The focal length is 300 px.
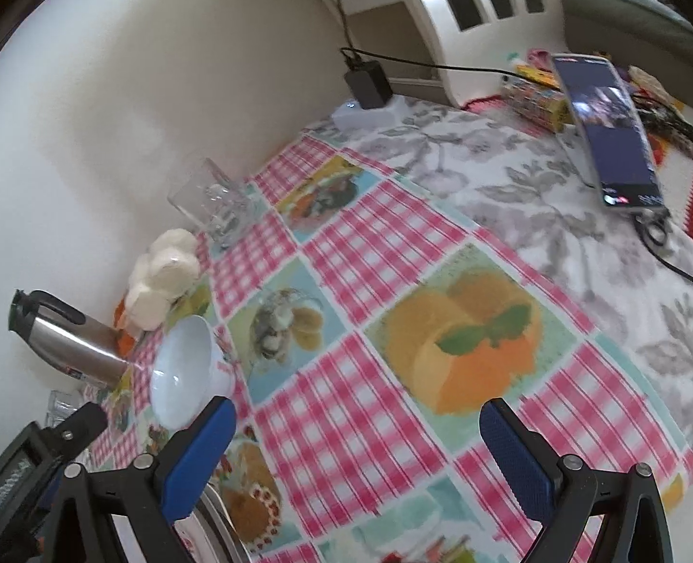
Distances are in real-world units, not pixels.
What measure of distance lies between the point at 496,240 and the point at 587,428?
0.517 ft

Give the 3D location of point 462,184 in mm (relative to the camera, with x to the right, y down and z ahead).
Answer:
(111, -97, 261)

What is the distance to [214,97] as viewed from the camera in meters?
0.430

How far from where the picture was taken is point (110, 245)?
47.2cm

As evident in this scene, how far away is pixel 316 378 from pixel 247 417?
3.28 inches

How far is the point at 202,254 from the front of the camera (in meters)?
0.445

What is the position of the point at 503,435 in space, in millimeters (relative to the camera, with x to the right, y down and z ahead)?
(53, 50, 78)

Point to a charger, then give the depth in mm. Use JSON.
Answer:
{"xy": [367, 83], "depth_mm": 331}

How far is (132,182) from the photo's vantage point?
0.438 meters

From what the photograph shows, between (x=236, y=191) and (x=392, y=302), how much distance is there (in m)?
0.278

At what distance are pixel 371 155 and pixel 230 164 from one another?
1.052 feet

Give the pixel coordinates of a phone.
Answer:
[606,128]

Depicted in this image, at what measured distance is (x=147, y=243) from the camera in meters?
0.519

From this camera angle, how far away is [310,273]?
0.291 metres

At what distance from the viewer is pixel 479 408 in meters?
0.160

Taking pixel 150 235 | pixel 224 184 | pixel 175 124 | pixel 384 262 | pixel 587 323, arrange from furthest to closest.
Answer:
1. pixel 150 235
2. pixel 175 124
3. pixel 224 184
4. pixel 384 262
5. pixel 587 323

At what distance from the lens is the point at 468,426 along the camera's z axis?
157mm

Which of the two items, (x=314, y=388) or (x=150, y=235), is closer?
(x=314, y=388)

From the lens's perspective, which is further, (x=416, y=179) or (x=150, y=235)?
(x=150, y=235)
